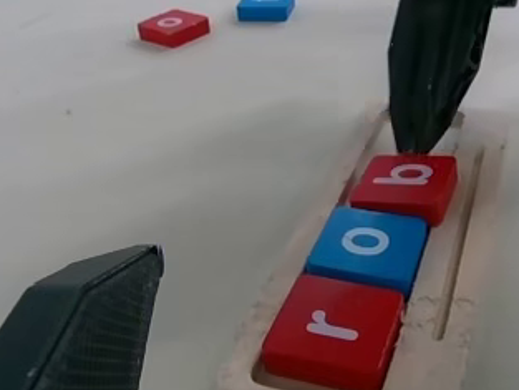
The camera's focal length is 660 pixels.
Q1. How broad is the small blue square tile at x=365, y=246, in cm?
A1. 2.9 centimeters

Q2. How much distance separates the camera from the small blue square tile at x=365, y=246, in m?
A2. 0.183 meters

